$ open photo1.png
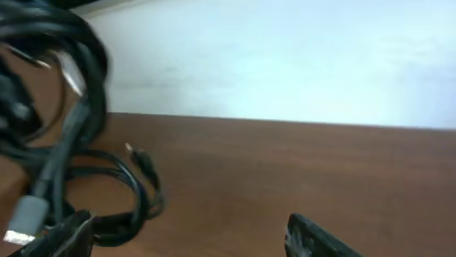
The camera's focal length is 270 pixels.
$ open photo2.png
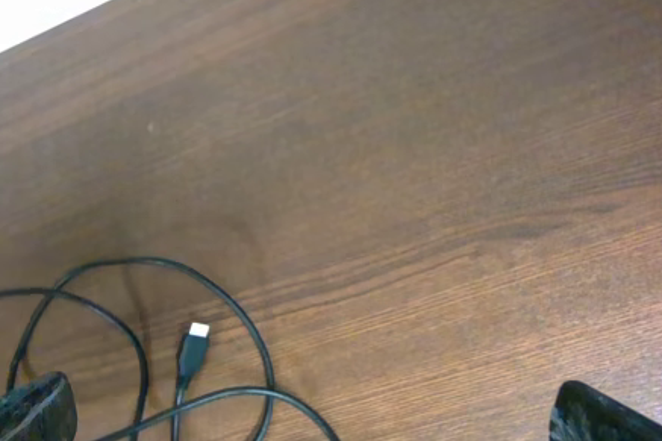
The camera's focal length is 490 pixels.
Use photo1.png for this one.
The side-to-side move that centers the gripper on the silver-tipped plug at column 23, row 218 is 0.085 metres left.
